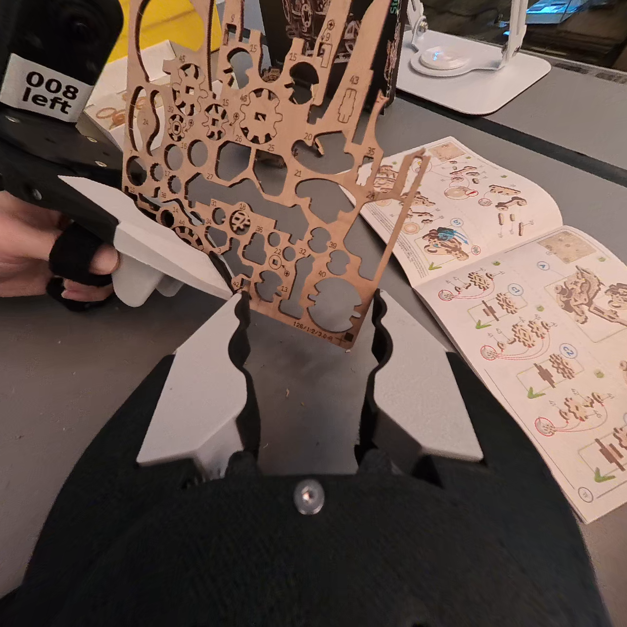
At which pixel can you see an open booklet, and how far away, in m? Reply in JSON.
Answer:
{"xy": [508, 305], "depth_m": 0.184}

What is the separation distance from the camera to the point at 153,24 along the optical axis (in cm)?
37.9

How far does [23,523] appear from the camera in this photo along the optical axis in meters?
0.148

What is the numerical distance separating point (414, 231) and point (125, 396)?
0.812 ft

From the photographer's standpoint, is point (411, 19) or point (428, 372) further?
point (411, 19)

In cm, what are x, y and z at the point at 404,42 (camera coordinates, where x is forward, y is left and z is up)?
(39.7, -13.8, 40.8)

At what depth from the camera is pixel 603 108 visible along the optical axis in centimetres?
28.7

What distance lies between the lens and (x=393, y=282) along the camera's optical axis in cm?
20.5

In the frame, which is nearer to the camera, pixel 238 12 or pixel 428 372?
pixel 428 372

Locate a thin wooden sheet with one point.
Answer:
(258, 190)

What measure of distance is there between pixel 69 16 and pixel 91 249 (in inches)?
4.45

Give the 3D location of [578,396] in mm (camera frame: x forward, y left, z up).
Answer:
(155, -157, -49)

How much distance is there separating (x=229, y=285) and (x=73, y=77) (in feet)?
0.494

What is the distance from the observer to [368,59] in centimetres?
10.4

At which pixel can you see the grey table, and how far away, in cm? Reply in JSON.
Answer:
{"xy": [85, 373], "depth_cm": 18.9}

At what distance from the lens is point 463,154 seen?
0.876 ft

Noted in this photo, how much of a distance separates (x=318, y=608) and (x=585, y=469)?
0.586ft

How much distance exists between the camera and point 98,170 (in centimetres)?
15.7

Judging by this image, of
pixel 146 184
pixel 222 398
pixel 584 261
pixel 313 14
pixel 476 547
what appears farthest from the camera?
pixel 313 14

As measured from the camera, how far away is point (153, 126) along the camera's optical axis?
146mm
